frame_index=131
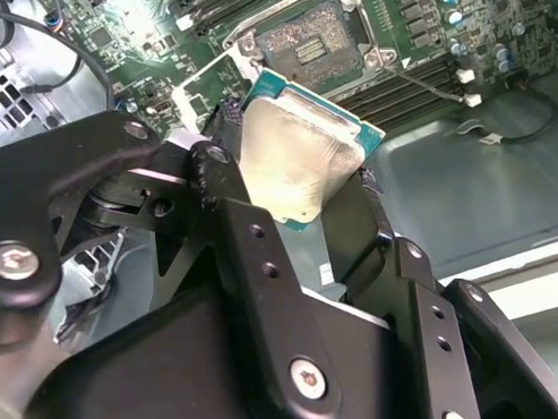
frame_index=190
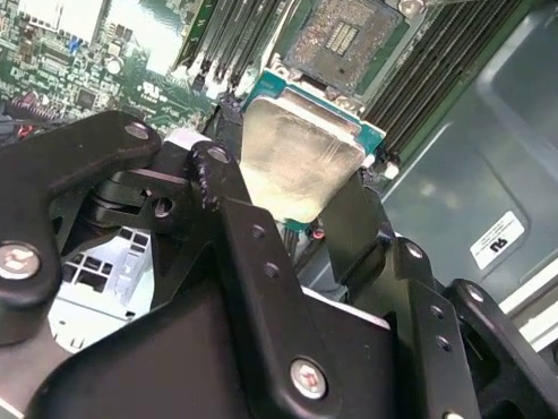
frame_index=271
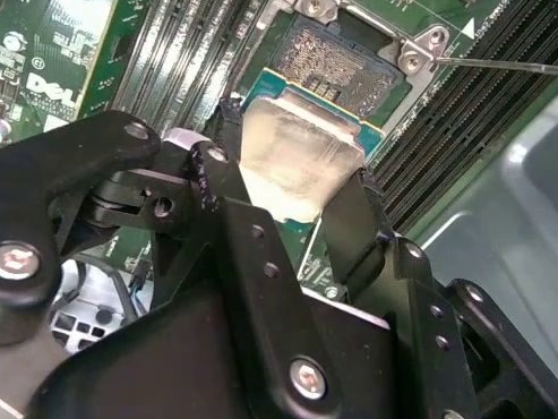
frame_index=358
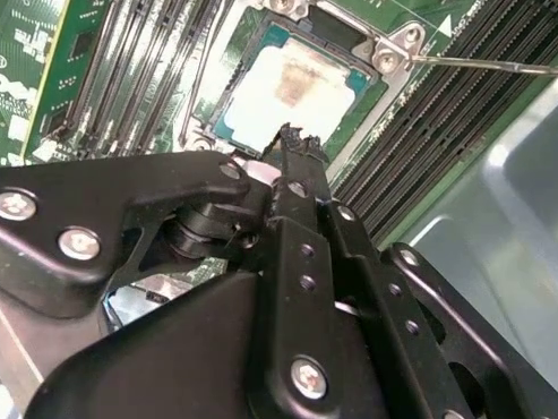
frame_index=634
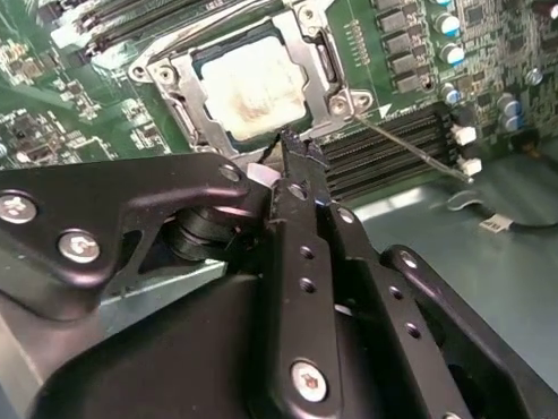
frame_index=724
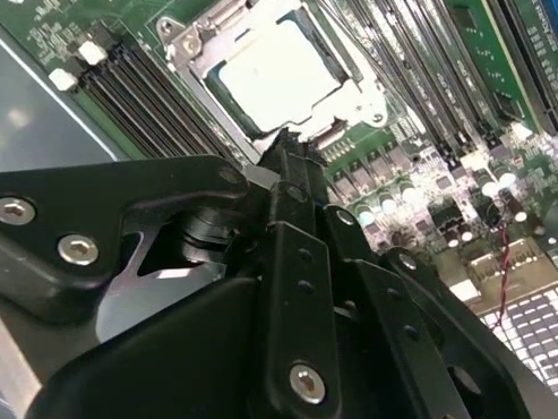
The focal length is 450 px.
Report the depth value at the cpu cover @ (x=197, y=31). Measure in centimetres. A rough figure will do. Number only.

19

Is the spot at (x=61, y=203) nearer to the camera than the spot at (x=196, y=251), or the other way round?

spot at (x=61, y=203)

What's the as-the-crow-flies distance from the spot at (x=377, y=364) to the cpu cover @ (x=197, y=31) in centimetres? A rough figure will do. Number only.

16

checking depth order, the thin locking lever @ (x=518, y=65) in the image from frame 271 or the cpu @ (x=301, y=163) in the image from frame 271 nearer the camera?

cpu

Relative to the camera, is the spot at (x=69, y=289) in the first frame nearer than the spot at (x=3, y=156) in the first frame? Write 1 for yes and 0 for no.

0

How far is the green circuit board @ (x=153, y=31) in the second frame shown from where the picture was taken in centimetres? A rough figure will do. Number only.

27

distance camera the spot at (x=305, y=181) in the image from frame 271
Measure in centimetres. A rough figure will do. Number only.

15

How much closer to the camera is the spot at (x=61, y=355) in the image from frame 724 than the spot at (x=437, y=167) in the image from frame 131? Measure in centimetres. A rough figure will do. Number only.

24

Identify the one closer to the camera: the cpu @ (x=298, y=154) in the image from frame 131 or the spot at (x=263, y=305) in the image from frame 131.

spot at (x=263, y=305) in the image from frame 131

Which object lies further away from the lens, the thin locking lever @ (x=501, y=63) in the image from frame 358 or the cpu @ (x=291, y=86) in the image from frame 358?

cpu

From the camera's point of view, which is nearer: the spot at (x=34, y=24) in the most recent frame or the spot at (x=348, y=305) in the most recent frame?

spot at (x=348, y=305) in the most recent frame

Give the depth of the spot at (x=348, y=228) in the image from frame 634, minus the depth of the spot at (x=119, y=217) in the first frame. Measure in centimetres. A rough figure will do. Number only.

2

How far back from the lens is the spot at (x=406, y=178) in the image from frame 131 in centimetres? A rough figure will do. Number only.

31

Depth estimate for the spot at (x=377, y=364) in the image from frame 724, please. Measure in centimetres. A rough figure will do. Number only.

8

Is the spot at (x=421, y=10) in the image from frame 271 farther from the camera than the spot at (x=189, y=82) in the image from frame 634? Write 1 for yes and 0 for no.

0

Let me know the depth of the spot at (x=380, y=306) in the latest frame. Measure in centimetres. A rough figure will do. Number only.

9

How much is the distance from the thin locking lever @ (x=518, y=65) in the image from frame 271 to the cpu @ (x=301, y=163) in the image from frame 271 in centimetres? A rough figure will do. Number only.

10

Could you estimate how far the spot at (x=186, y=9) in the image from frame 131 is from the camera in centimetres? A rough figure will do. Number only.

27

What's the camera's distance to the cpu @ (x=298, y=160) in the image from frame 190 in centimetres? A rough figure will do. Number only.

15

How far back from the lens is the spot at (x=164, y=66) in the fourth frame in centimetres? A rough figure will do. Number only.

17

